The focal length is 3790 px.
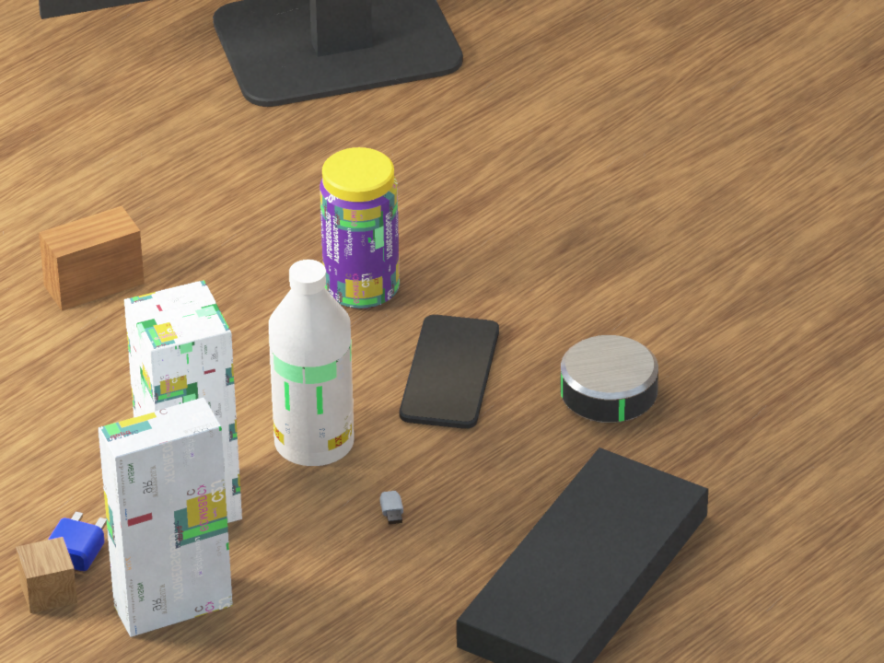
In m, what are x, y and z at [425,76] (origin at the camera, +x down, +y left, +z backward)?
(-0.246, 0.016, -3.663)

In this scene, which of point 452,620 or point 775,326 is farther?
point 775,326

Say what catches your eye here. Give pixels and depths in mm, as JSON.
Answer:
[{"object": "block", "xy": [46, 575], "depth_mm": 3087}, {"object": "can", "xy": [609, 378], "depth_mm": 3273}]

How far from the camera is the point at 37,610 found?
3.109 metres

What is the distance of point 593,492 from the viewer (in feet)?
10.393

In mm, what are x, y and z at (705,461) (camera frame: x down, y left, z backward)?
(112, -226, -3243)

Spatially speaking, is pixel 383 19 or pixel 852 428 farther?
pixel 383 19

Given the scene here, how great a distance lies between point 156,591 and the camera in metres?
3.066

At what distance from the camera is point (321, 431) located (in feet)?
10.560

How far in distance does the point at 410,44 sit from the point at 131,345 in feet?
2.262

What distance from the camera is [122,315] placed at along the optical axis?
11.151 feet

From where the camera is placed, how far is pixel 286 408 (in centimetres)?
321.0

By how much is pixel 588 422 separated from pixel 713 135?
0.428m

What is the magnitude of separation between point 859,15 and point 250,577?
0.979 m

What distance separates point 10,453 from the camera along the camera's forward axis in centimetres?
325.9

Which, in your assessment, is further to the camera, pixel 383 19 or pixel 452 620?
pixel 383 19

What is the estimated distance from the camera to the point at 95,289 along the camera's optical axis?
3.408 meters

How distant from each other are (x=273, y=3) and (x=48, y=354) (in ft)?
1.814
